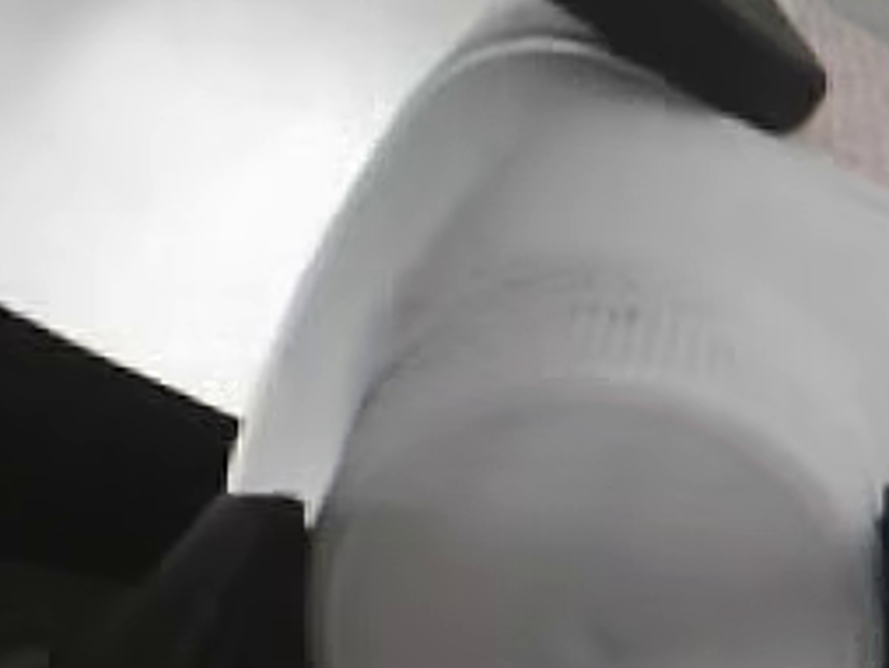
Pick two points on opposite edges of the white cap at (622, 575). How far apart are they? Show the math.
Actual span ~ 3.6 cm
Opposite edges: (316, 575), (873, 575)
Span in the image = 873 - 316 = 557 px
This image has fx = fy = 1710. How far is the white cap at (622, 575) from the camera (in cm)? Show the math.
Distance = focal length * actual span / span in the image = 1710 * 3.6 / 557 = 11.1 cm
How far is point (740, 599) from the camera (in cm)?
11.1
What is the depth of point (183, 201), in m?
0.240
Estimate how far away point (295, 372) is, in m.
0.138
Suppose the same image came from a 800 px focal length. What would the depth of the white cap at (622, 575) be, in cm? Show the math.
Distance = focal length * actual span / span in the image = 800 * 3.6 / 557 = 5.2 cm
